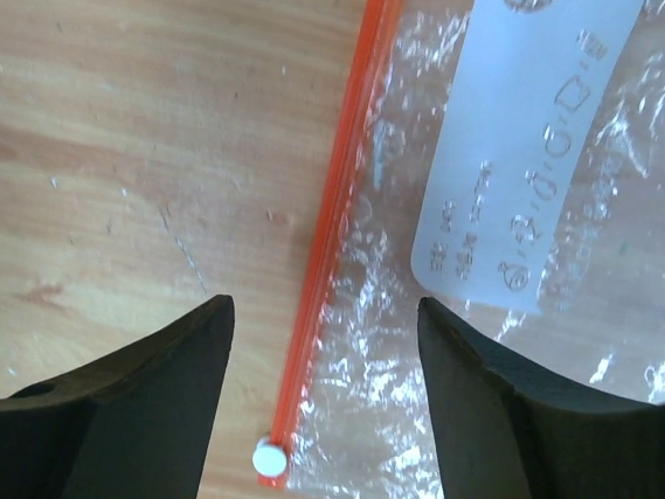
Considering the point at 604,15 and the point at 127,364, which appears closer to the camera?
the point at 127,364

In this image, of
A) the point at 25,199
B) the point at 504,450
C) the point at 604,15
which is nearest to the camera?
the point at 504,450

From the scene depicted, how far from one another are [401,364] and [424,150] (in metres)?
0.093

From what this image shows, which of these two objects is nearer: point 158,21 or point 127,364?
point 127,364

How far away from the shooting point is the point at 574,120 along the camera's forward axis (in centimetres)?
16.9

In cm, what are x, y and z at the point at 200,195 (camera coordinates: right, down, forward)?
(-5.4, -2.2, 18.6)

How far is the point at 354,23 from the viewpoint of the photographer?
0.165 m

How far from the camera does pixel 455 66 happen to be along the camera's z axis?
0.167 metres

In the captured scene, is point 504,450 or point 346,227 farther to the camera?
point 346,227

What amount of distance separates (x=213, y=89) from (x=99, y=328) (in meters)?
0.117

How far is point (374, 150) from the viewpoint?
0.177 meters

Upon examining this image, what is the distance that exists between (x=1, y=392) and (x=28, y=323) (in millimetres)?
41

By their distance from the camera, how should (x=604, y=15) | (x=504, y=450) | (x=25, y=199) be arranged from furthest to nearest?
(x=25, y=199)
(x=604, y=15)
(x=504, y=450)

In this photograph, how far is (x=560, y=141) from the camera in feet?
0.563

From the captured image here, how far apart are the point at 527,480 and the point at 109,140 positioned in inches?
7.20

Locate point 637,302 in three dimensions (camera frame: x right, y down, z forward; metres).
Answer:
(0.129, 0.022, 0.188)

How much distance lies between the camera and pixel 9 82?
0.583 ft

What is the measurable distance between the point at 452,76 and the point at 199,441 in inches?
5.81

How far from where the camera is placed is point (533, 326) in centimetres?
19.3

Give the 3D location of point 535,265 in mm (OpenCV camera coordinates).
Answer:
(84, 7, 186)

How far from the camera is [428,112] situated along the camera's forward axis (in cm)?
17.2

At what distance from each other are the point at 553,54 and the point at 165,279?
178 millimetres

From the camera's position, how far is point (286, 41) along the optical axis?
0.551 ft
